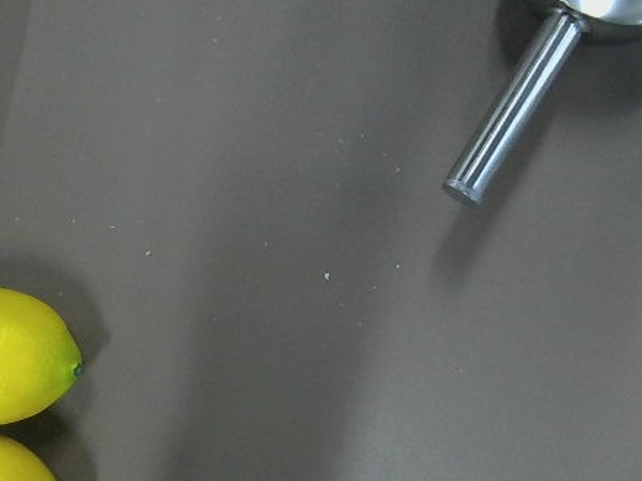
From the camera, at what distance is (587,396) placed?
326 mm

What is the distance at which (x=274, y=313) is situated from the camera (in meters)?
0.35

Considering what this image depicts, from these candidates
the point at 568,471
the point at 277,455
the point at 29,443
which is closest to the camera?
the point at 568,471

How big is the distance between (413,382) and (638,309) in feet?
0.38

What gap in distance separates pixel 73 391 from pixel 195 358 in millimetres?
70

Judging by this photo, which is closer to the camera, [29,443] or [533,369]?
[533,369]

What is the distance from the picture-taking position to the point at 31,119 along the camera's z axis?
383 mm

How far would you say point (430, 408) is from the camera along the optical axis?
0.34 metres

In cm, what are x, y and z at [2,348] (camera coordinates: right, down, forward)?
(-14.7, 5.0, 32.1)

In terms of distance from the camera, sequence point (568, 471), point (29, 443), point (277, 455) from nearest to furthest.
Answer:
point (568, 471)
point (277, 455)
point (29, 443)

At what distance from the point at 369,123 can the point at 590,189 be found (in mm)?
116

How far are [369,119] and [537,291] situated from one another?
0.12 meters

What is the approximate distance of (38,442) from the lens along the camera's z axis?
1.224ft

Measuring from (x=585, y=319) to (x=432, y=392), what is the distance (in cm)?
8.5

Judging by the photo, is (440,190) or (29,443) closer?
(440,190)

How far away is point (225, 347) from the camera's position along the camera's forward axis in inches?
14.10

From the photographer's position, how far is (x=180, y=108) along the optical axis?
368 millimetres

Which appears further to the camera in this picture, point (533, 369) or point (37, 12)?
point (37, 12)

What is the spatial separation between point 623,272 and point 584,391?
0.202ft

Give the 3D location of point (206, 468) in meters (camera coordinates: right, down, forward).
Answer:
(-0.059, 0.119, 0.357)

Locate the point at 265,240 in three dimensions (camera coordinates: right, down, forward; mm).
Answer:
(-29, 0, 357)

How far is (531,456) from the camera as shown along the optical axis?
0.33 meters

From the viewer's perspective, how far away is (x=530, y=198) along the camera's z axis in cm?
33.5
